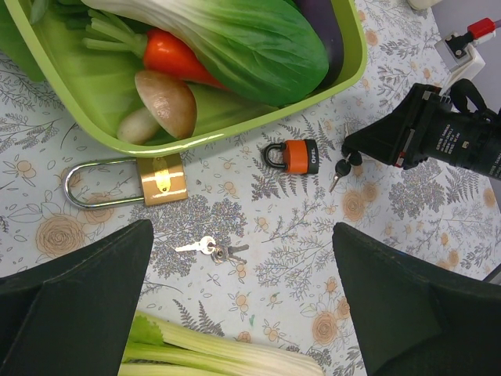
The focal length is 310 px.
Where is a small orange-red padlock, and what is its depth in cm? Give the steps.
Location: (301, 158)
Endpoints: (290, 140), (292, 173)
Span in the image = √((292 − 290)² + (173 − 140)²) = 33 px
Actual span ≈ 4.1 cm
Distance = focal length × actual span ÷ span in the image = 310 × 4.1 ÷ 33 = 38.5 cm
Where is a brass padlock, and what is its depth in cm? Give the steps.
Location: (160, 172)
Endpoints: (63, 187), (185, 177)
Span in the image = √((185 − 63)² + (187 − 177)²) = 122 px
Actual span ≈ 11.4 cm
Distance = focal length × actual span ÷ span in the image = 310 × 11.4 ÷ 122 = 29.0 cm
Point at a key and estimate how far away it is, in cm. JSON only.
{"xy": [206, 246], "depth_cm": 34.0}
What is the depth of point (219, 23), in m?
0.263
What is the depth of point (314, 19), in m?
0.359
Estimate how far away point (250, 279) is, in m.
0.359
